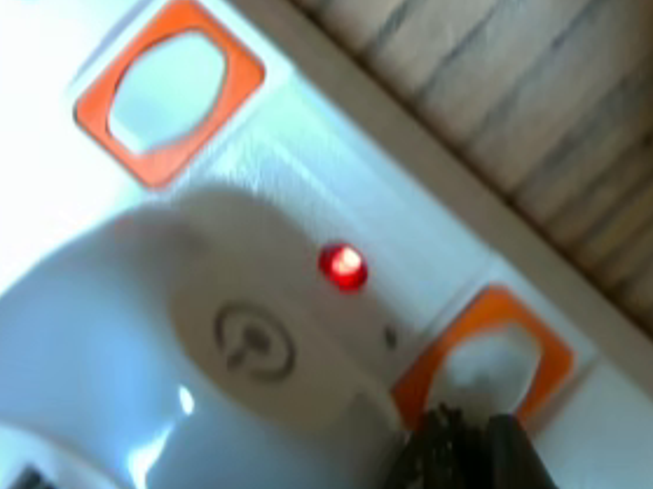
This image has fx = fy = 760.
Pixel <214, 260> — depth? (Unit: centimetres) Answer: I'd say 8.6 cm.
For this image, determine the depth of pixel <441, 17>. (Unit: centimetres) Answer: 10.7 cm.
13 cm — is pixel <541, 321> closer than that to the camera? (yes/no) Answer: Yes.
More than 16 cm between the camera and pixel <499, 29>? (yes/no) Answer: No.
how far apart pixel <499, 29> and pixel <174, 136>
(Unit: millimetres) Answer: Looks like 47 mm.
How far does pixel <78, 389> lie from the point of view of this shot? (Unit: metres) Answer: Its depth is about 0.076 m.
